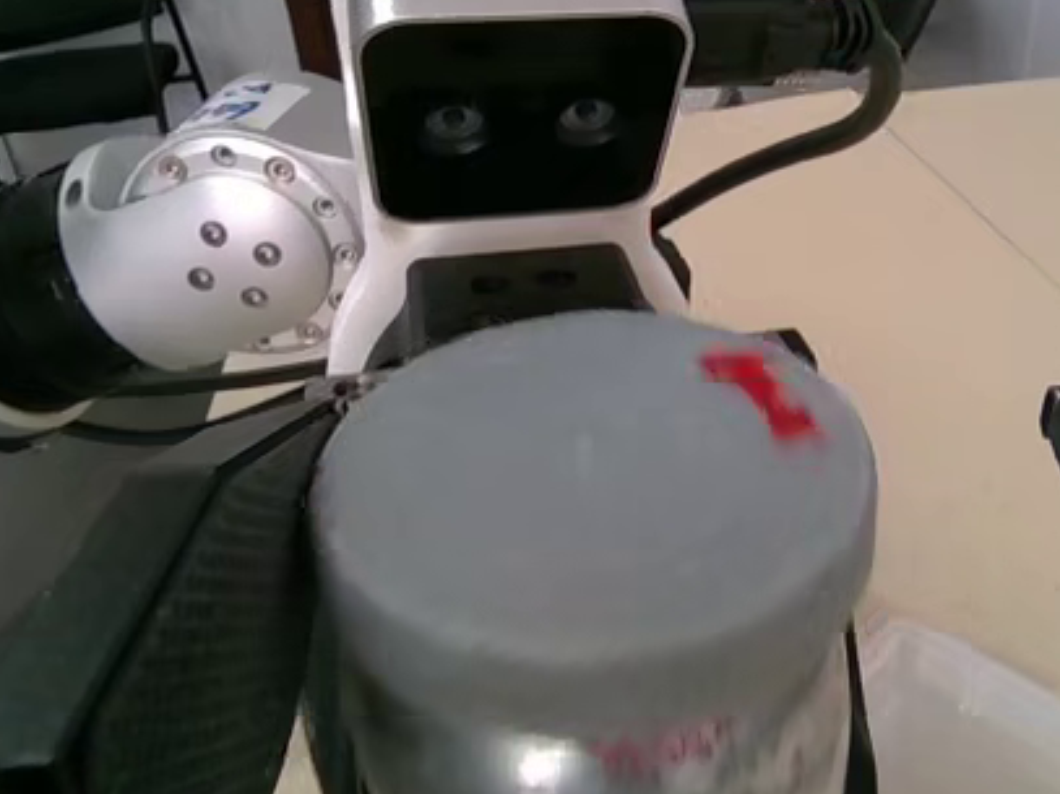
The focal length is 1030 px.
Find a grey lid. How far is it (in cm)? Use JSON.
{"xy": [576, 537], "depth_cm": 7.5}
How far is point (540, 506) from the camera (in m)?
0.08
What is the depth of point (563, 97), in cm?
13.3
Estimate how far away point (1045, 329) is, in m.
0.45
